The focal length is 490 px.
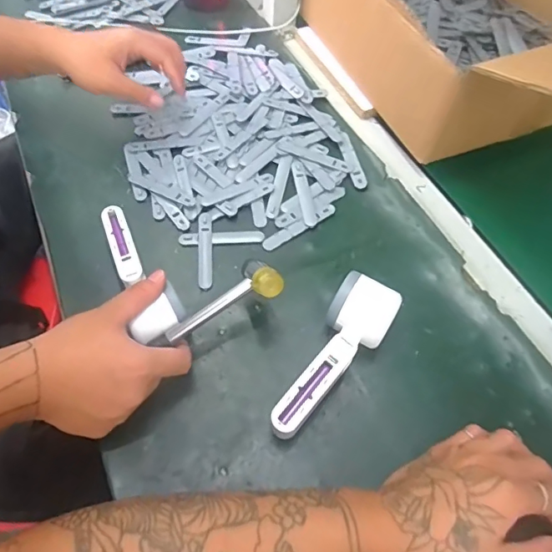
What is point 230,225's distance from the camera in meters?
0.565

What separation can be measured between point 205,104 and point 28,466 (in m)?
0.480

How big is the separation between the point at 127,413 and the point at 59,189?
30.8 cm

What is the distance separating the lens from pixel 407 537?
37.3cm

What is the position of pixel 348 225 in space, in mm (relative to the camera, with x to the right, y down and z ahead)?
(81, -58, 566)

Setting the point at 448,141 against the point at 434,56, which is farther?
the point at 448,141

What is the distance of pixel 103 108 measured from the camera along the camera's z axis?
0.661 metres

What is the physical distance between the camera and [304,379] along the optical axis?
440 mm

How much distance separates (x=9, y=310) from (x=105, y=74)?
0.995 feet

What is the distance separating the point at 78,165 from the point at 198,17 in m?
0.363

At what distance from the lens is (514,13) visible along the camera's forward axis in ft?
2.268

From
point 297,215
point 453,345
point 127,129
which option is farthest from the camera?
point 127,129

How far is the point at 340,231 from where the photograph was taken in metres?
0.561

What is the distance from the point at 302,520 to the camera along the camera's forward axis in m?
0.372

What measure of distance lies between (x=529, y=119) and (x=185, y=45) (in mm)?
477

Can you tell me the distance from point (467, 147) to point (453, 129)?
0.186 feet

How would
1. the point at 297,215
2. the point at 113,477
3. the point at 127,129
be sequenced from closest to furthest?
the point at 113,477 → the point at 297,215 → the point at 127,129

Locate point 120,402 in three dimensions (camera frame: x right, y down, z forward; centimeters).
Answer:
(-12.7, 10.3, 40.0)

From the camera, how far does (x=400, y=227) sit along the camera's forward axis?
1.848ft

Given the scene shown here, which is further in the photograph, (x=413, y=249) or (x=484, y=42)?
(x=484, y=42)

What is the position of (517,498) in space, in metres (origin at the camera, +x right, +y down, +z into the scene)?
(0.167, 0.154, 0.379)

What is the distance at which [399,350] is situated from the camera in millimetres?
504

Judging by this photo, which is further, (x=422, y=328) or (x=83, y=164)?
(x=83, y=164)
